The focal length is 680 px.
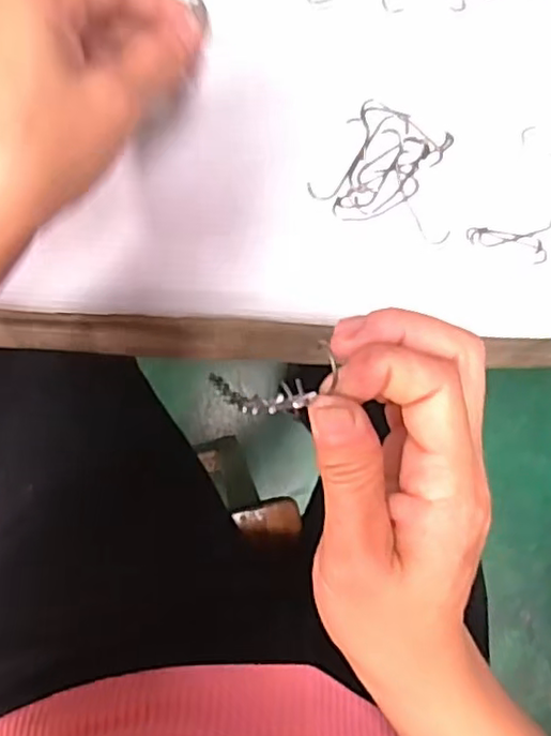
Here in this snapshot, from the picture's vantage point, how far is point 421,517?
210mm

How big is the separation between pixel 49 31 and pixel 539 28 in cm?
27.7

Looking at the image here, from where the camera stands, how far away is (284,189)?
0.348 m

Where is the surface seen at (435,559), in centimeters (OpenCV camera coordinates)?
(4.8, 5.8, 20.7)

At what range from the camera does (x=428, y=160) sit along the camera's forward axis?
14.09 inches

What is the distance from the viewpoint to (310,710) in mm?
305

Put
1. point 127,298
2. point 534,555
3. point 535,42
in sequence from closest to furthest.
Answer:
point 127,298, point 535,42, point 534,555

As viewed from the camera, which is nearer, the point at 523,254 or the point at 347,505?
the point at 347,505

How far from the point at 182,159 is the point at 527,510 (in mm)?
1014

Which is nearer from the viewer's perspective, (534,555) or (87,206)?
(87,206)

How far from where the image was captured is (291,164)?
0.348 m

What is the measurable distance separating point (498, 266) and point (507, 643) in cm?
97.1

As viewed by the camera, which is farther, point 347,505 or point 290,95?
point 290,95

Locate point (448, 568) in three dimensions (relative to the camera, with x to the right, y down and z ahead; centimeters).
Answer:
(5.2, 6.0, 20.8)

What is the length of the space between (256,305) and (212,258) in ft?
0.105

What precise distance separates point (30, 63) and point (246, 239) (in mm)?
148

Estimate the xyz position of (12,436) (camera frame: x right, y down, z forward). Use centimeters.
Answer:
(-16.7, 4.3, 43.1)

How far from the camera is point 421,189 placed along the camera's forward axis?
357mm

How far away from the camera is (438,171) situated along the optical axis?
0.359 meters

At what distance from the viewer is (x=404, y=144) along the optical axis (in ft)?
1.167

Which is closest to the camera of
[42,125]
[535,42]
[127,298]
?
[42,125]

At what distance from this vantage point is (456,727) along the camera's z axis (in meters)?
0.233

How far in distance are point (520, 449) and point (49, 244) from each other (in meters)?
0.996
